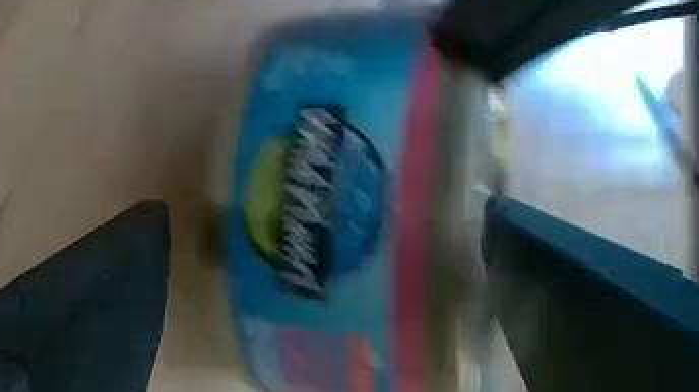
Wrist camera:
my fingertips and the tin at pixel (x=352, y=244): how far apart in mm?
approx. 8 millimeters

